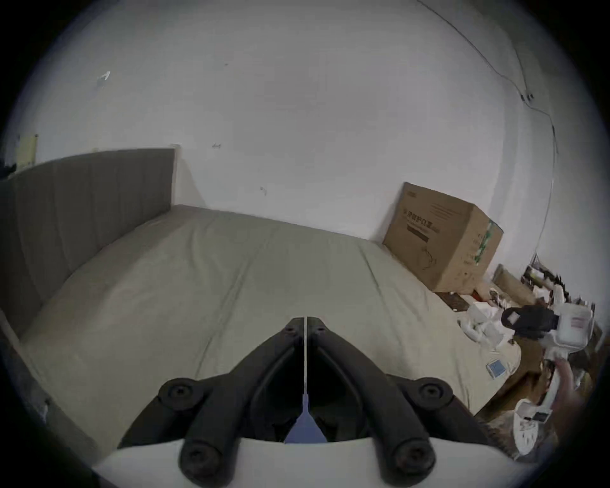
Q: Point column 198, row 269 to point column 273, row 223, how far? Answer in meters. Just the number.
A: 0.604
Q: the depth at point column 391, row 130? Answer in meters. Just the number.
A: 0.955
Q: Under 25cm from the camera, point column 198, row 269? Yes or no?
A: no
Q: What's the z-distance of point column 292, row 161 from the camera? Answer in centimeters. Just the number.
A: 98.7
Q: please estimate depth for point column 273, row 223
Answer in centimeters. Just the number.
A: 104.3
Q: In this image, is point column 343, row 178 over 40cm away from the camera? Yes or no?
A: yes
